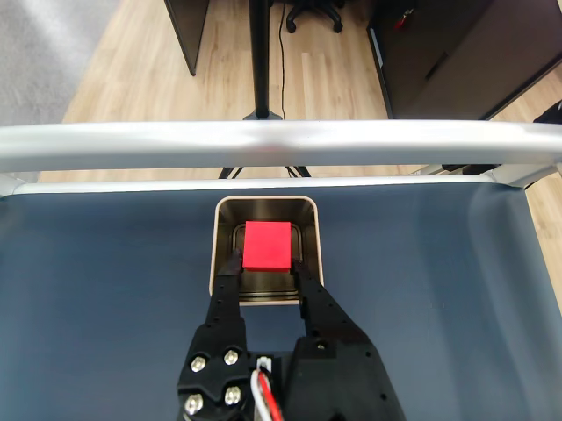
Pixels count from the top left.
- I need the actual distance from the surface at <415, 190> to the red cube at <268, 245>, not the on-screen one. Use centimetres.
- About 20.5 centimeters
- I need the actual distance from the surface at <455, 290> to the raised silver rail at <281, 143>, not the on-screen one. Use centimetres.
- About 23.7 centimeters
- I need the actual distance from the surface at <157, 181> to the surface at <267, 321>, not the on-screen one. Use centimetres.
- About 19.2 centimeters
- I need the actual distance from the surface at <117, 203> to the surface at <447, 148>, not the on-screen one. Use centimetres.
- About 32.2 centimeters
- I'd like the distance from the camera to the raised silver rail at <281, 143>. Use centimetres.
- About 16.8 centimeters
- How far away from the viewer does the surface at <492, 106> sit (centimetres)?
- About 66.7 centimeters
